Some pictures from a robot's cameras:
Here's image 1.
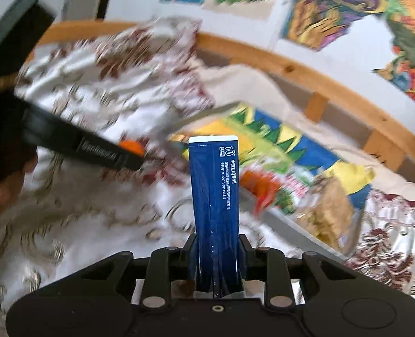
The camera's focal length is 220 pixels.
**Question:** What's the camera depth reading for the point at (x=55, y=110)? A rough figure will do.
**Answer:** 31 cm.

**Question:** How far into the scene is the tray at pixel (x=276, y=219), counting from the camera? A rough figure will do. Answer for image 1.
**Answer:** 26 cm.

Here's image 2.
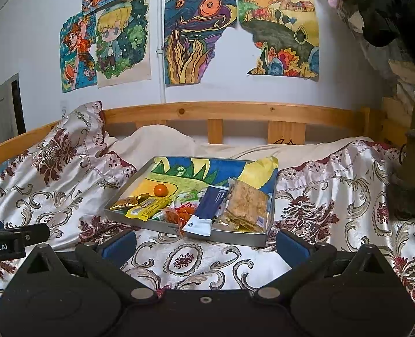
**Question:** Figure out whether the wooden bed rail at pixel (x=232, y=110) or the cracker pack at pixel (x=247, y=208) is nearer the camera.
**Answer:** The cracker pack.

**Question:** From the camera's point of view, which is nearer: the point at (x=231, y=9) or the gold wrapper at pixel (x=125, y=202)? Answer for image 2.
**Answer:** The gold wrapper at pixel (x=125, y=202).

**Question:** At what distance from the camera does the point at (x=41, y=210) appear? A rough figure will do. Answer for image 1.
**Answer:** 20 cm.

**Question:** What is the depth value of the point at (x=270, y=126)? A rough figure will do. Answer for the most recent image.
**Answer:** 63 cm.

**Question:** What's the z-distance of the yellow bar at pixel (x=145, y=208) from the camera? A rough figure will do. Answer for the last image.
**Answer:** 42 cm.

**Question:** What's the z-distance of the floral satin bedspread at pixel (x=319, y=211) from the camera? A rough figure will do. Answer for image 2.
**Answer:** 37 cm.

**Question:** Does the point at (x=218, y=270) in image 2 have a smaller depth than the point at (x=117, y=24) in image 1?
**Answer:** Yes.

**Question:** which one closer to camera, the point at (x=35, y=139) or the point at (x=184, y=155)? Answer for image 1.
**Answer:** The point at (x=35, y=139).

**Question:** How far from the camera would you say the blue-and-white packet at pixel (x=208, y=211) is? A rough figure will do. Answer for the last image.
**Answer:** 38 cm.

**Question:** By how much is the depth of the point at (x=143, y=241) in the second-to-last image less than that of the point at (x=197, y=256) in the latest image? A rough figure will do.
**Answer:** 13 cm.

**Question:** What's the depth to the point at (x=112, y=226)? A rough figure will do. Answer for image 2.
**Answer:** 42 cm.

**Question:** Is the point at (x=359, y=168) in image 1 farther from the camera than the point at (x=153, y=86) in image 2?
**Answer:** No.

